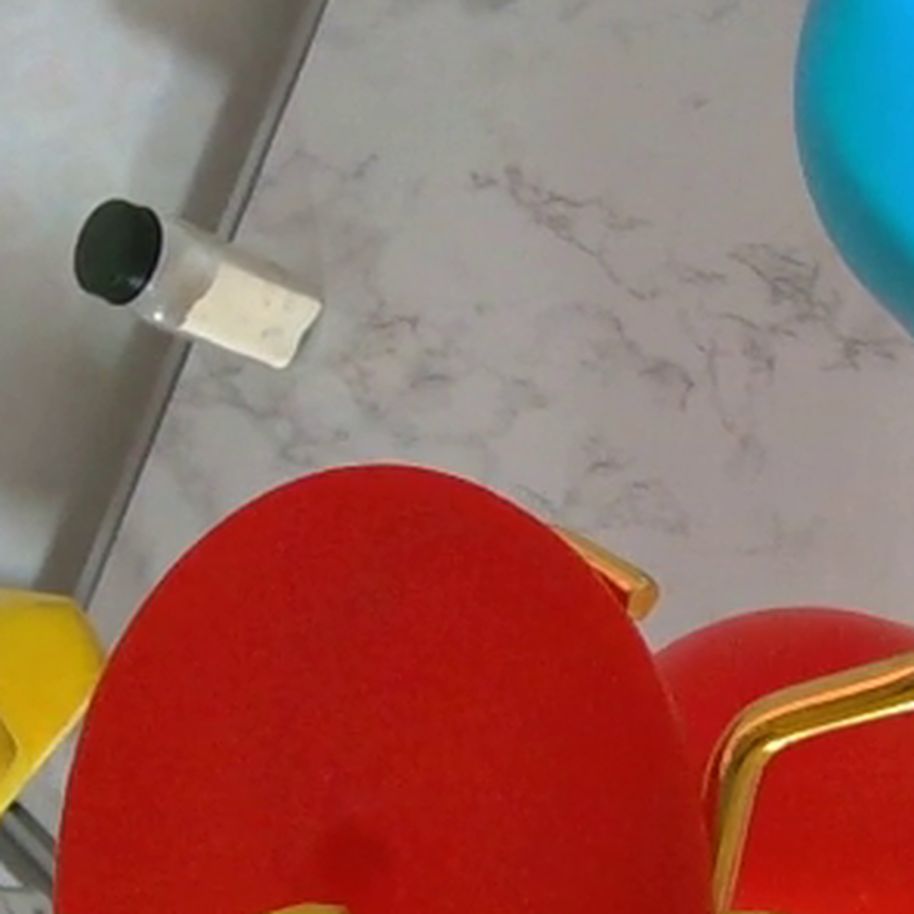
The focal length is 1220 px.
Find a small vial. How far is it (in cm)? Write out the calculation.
Position in the image: (162, 267)
Opposite edges: (81, 230), (300, 339)
Apparent size = sqrt((300 - 81)^2 + (339 - 230)^2) = 245 px
True size ≈ 10.7 cm
Distance from the camera = focal length * true size / apparent size = 1220 * 10.7 / 245 = 53.3 cm
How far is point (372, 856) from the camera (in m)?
0.102
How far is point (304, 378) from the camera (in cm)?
57.6
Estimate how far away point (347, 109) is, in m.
0.594
